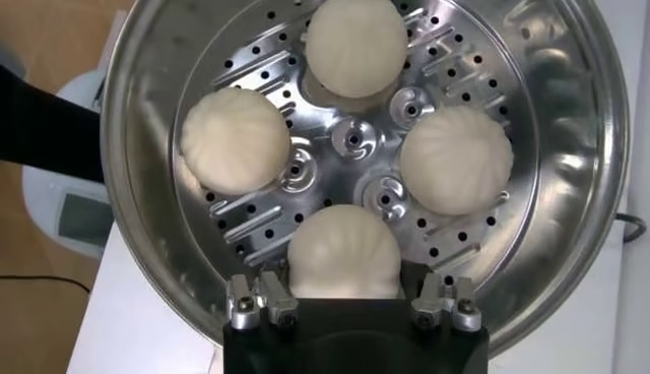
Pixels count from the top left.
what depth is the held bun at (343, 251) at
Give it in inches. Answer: ~8.6 inches
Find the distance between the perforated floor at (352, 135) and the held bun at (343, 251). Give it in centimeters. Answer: ~9.3 centimeters
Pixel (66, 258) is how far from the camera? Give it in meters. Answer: ~1.149 meters
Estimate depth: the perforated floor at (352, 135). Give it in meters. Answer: ~0.262 meters
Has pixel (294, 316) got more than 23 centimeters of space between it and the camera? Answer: Nope
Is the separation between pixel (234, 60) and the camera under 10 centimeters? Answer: Nope
